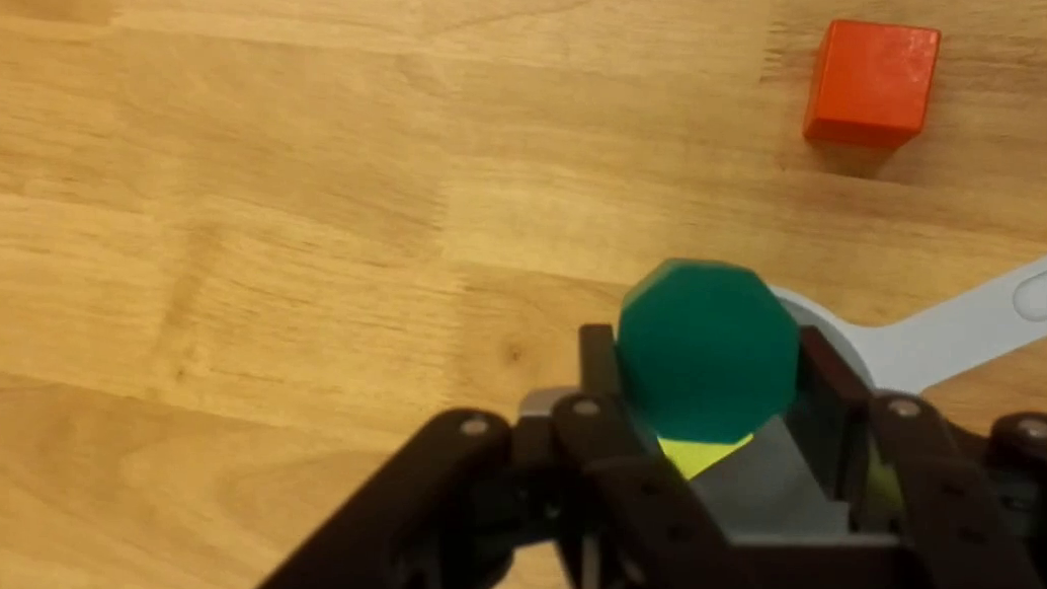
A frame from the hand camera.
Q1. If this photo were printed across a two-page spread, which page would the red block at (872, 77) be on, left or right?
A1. right

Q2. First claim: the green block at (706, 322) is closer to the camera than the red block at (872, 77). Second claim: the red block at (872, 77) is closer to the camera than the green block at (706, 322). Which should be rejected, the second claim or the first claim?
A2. the second claim

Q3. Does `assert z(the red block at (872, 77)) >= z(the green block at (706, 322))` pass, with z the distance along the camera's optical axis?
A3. yes

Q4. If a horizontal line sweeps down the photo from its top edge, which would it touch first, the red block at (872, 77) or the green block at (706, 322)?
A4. the red block

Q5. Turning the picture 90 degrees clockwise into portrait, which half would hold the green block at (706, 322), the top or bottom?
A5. bottom

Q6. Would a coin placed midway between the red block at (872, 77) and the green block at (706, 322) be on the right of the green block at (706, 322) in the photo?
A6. yes

